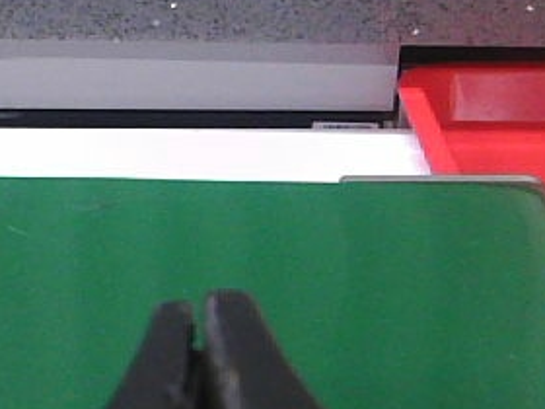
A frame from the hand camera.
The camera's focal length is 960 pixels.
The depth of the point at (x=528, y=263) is 0.331m.
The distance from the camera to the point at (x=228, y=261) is 0.322m.
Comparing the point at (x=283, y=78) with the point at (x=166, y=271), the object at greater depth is the point at (x=283, y=78).
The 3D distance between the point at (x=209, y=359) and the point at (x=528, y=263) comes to 0.250m.
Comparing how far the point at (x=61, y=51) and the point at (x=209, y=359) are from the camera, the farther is the point at (x=61, y=51).
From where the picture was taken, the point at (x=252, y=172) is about 0.509m away.
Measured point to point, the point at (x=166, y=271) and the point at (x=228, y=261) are 0.021m apart.
